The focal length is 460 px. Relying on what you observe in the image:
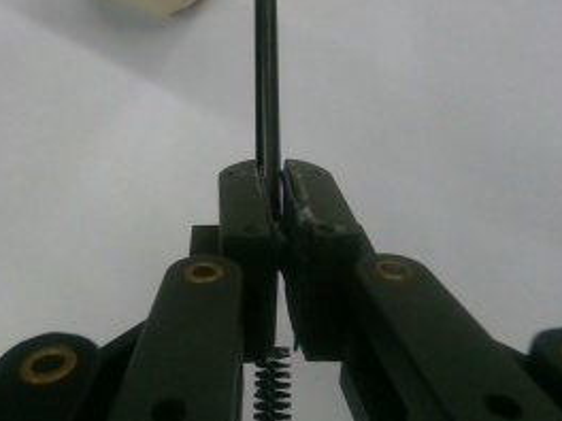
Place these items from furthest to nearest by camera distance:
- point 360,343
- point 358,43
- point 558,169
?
point 358,43
point 558,169
point 360,343

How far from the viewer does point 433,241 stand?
0.570ft

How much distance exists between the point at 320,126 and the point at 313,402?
0.107 m

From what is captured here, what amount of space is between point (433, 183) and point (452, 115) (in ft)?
0.090

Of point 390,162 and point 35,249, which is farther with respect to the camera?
point 35,249

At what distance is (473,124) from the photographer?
0.587ft

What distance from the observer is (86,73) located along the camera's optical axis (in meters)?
0.222

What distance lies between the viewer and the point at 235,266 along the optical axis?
0.077 m

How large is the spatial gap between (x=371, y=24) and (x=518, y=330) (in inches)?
5.09

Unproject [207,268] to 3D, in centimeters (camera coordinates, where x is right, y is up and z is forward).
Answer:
(-1.2, -1.0, 7.7)

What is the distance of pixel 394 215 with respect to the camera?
0.585 ft

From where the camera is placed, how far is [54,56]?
0.751ft

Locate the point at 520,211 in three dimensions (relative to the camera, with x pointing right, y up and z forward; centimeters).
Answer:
(8.3, 0.0, 17.0)

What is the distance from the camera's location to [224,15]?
0.694 feet

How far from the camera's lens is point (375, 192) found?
0.596 feet

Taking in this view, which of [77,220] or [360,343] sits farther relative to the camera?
[77,220]

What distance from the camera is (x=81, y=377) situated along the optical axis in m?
0.054

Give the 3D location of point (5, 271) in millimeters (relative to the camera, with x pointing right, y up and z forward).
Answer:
(-133, -29, 211)

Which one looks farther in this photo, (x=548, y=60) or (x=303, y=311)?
(x=548, y=60)

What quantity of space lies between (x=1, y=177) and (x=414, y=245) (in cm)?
19.8

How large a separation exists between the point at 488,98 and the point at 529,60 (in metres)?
0.020

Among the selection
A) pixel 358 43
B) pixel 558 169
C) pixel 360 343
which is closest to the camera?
pixel 360 343

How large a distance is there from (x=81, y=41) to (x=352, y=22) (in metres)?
0.134
